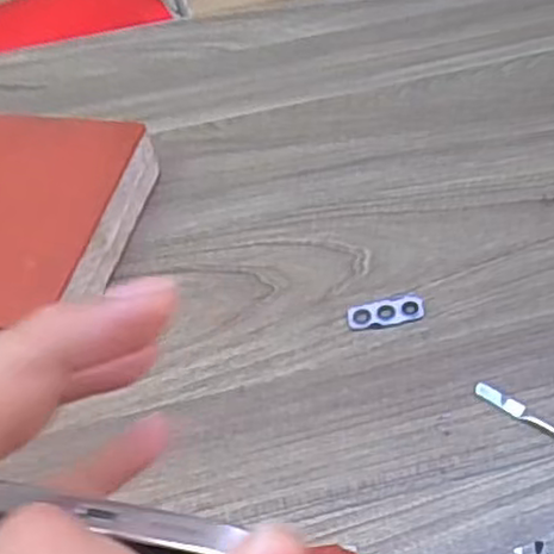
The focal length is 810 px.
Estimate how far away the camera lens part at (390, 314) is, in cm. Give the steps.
Opposite edges: (346, 322), (424, 305)
Physical span ≈ 4.4 cm
Span in the image = √((424 − 346)² + (322 − 305)²) = 80 px
Distance from the camera = focal length × physical span ÷ span in the image = 810 × 4.4 ÷ 80 = 44.6 cm
